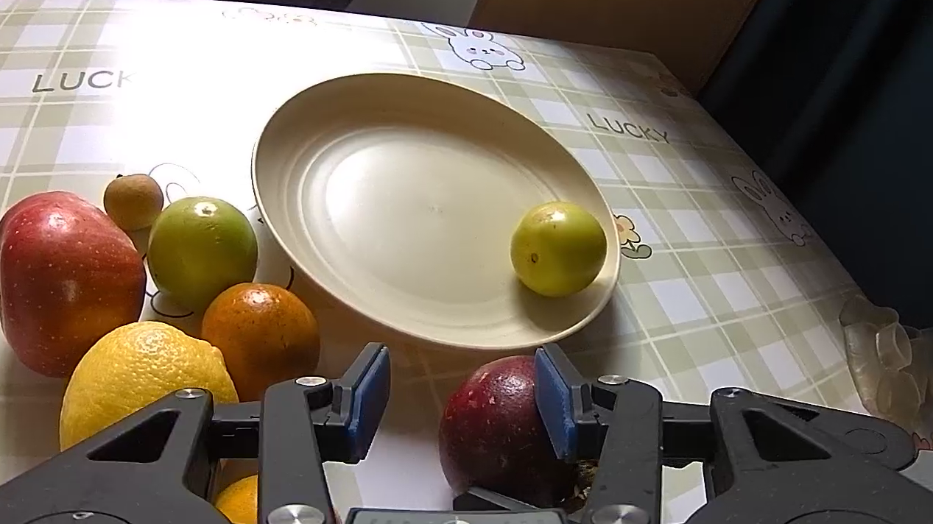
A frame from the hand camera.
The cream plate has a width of 19 cm.
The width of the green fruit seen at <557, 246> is 5 cm.
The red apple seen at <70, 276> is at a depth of 14 cm.
